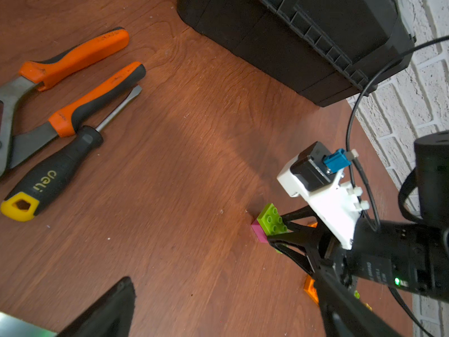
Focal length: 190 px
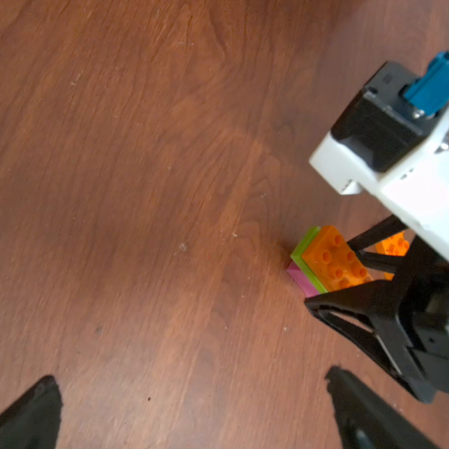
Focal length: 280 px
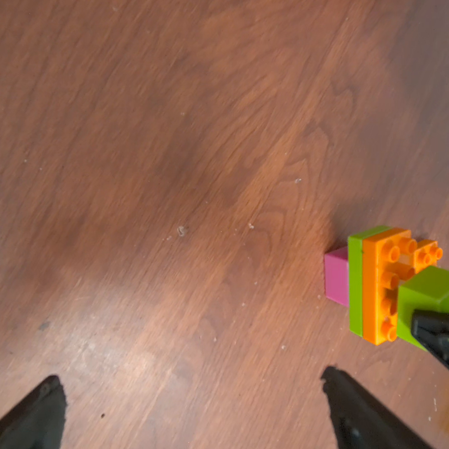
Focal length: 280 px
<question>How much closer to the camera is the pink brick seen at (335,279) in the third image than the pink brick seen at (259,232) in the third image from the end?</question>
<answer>8.9 cm</answer>
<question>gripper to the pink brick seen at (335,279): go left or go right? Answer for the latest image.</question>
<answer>right</answer>
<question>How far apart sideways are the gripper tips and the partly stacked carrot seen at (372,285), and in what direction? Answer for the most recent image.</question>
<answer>right 10.5 cm</answer>
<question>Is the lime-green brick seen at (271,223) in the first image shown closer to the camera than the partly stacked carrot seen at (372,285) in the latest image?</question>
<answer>no</answer>
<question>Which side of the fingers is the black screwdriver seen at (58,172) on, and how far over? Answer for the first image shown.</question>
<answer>left 13.6 cm</answer>
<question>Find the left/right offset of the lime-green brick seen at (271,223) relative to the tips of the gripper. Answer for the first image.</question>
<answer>right 6.7 cm</answer>
